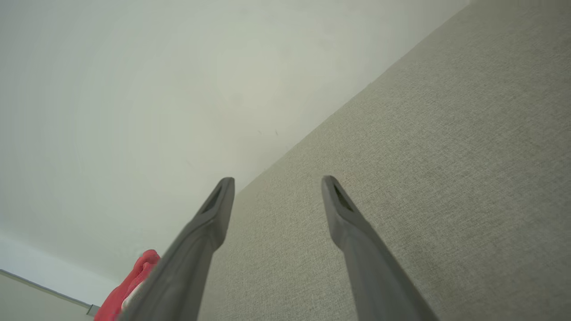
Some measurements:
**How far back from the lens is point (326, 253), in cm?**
About 22.0 cm

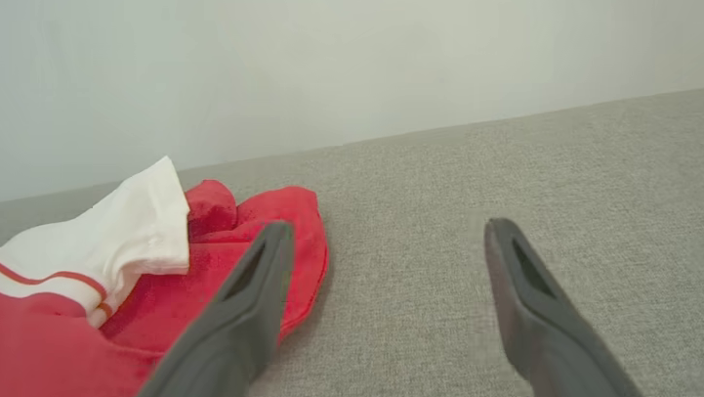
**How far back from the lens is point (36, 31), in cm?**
About 60.5 cm

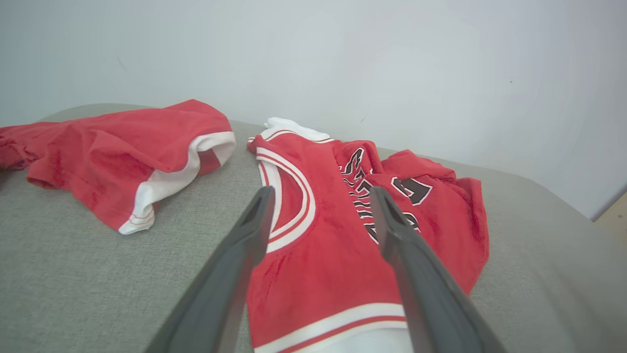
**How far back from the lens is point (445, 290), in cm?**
About 6.1 cm

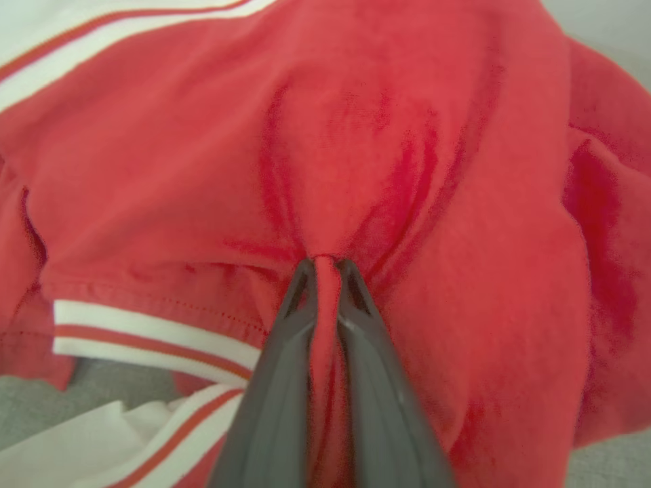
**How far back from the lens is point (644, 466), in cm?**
About 12.7 cm

